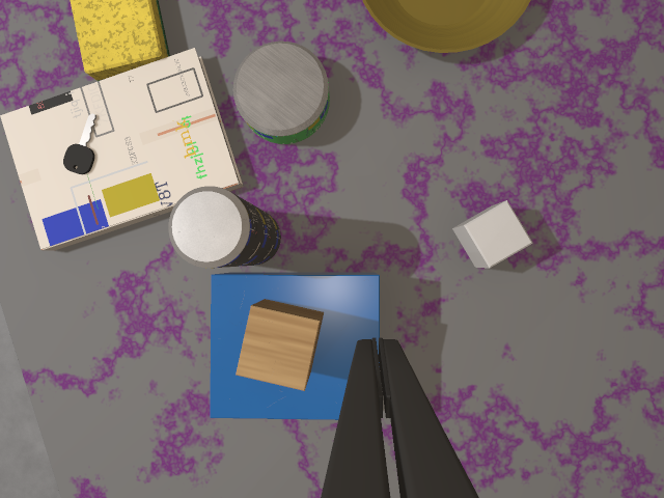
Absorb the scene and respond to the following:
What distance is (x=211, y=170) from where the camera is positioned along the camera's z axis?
38.4 centimetres

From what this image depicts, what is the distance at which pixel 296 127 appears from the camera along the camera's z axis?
1.198 feet

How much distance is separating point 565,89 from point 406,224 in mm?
195

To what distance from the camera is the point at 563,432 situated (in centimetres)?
38.4

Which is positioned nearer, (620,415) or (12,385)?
(620,415)

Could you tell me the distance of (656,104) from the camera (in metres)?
0.388

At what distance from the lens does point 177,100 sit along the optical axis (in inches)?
15.25

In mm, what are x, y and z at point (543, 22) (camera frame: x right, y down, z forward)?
(199, -213, 394)

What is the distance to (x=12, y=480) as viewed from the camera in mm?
1137

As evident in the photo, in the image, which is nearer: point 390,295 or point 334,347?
point 334,347

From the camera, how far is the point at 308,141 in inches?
15.73

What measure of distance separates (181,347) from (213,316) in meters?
0.087

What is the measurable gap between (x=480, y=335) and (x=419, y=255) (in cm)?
9.3

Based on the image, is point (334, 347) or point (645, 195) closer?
point (334, 347)

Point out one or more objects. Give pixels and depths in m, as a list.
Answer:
- key (81,150): 0.386 m
- can (222,229): 0.265 m
- book (132,147): 0.388 m
- box (334,348): 0.333 m
- sponge (118,35): 0.384 m
- block (279,343): 0.286 m

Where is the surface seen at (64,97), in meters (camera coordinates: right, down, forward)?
(-0.250, -0.142, 0.392)

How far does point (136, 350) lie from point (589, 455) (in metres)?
0.434

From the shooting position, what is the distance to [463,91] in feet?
1.296
